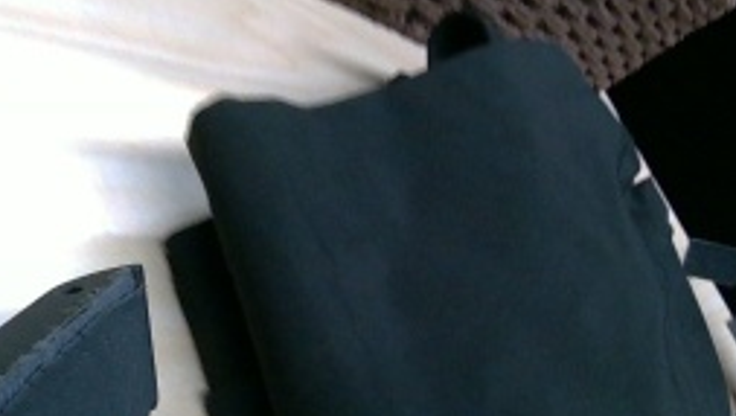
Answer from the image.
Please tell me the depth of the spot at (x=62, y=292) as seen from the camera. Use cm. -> 7.6
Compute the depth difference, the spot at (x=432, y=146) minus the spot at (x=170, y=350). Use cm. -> 4.3
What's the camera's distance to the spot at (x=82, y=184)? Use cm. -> 13.6
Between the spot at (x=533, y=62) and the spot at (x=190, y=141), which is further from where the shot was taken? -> spot at (x=533, y=62)
